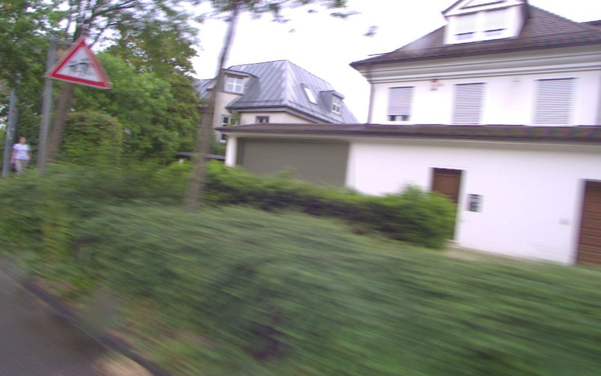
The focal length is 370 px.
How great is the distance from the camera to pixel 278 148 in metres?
16.2

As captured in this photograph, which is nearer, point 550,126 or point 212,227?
point 212,227

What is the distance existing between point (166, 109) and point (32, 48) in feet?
30.3

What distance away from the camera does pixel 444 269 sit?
704 cm

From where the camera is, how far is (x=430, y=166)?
38.8 ft

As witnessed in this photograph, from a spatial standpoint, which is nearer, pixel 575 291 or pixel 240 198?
pixel 575 291

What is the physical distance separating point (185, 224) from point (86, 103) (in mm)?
15709

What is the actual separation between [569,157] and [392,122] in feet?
26.4

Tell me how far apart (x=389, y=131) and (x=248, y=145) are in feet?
22.9

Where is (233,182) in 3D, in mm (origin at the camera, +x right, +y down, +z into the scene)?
(-1555, -127, 8703)

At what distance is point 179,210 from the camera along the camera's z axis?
202 inches

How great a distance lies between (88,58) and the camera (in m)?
6.20

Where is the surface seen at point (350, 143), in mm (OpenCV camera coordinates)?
(1875, -1605, 13706)

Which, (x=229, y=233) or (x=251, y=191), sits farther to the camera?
(x=251, y=191)

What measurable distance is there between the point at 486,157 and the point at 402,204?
625 cm

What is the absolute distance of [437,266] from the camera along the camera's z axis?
7115 mm

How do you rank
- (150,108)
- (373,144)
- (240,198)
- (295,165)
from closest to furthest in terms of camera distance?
(240,198)
(373,144)
(295,165)
(150,108)

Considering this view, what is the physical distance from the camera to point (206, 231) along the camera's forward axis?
3888 mm

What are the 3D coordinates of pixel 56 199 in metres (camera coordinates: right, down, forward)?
(-3.22, 0.14, 5.06)

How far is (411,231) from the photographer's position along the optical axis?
230 inches

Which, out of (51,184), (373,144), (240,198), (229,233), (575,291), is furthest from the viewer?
(373,144)

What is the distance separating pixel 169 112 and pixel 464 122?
1707 cm

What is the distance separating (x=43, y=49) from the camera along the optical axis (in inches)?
470
